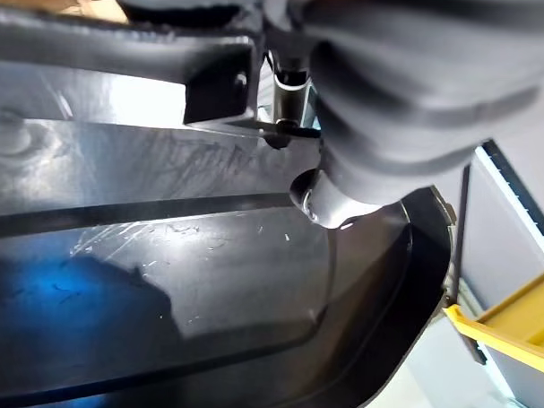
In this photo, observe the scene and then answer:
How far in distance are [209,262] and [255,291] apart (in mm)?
39

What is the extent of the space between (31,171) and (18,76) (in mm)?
53

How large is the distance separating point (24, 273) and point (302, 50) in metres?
0.170

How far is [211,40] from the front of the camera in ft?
0.251

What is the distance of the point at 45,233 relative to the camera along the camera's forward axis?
0.144m

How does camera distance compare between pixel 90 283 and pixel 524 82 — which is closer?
pixel 524 82

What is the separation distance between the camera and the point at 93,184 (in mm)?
143

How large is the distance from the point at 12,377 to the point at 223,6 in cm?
20.8

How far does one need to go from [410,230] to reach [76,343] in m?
0.233

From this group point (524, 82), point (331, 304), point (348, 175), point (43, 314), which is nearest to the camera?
point (524, 82)

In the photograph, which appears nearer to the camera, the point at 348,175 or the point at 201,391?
the point at 348,175

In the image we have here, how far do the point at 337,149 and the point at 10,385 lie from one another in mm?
211

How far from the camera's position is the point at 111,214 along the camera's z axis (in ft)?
0.485

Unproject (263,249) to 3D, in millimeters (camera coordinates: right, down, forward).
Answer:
(-5, 30, 177)

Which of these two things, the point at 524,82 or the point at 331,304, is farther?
the point at 331,304

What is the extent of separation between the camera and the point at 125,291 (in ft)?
0.515

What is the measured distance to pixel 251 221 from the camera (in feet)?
0.558

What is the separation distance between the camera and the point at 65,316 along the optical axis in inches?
5.88

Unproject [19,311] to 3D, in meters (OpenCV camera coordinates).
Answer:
(-0.132, 0.056, 0.142)

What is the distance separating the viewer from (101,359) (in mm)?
157

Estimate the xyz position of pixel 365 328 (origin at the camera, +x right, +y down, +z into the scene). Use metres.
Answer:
(0.074, 0.099, 0.212)

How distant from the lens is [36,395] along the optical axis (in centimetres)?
15.1

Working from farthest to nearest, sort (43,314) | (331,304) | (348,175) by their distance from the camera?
1. (331,304)
2. (43,314)
3. (348,175)
